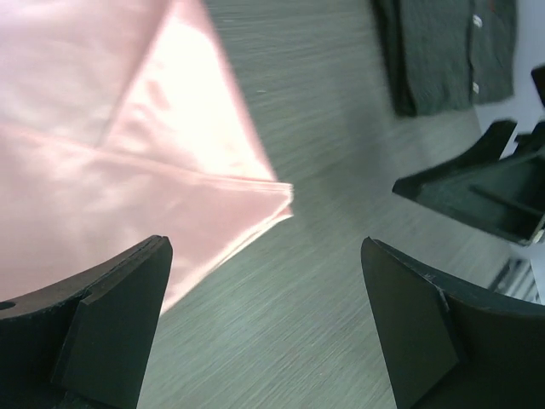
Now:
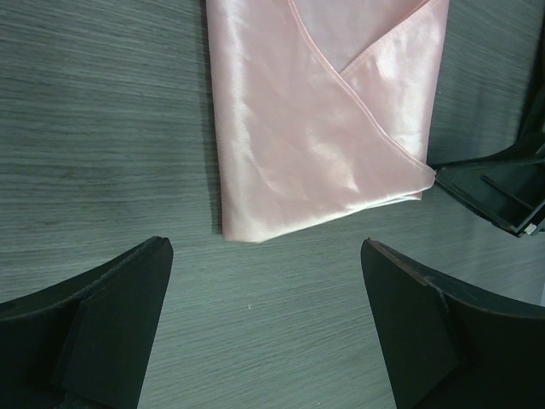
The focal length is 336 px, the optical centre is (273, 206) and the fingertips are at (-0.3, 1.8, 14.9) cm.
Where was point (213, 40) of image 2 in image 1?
out of view
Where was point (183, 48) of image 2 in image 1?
out of view
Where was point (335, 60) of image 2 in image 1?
[86, 133]
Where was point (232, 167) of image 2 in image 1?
out of view
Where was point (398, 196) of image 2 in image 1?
[257, 228]
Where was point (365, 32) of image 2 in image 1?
[114, 81]
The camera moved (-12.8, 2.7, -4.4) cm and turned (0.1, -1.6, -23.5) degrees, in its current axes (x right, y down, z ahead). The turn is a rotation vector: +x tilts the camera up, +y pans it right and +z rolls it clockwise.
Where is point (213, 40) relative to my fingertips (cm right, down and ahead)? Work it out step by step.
In image 1: out of view, so can't triangulate
Estimated depth ≈ 21.0 cm
Right of the camera = (x - centre x) · depth / focal length = (213 - 273) · 21.0 / 336 = -3.8 cm
Down from the camera = (y - centre y) · depth / focal length = (40 - 206) · 21.0 / 336 = -10.4 cm
Offset = (right, down, depth) - fingertips = (-3.8, -10.4, 21.0) - (-0.3, 1.8, 14.9) = (-3.5, -12.2, 6.1) cm
Would closing now pinch that exact spot? no
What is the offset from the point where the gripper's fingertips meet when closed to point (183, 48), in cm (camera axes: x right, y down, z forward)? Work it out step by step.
In image 1: out of view, so can't triangulate
Estimated depth ≈ 20.2 cm
Right of the camera = (x - centre x) · depth / focal length = (183 - 273) · 20.2 / 336 = -5.4 cm
Down from the camera = (y - centre y) · depth / focal length = (48 - 206) · 20.2 / 336 = -9.5 cm
Offset = (right, down, depth) - fingertips = (-5.4, -9.5, 20.2) - (-0.3, 1.8, 14.9) = (-5.1, -11.3, 5.3) cm
Would closing now pinch that exact spot? no
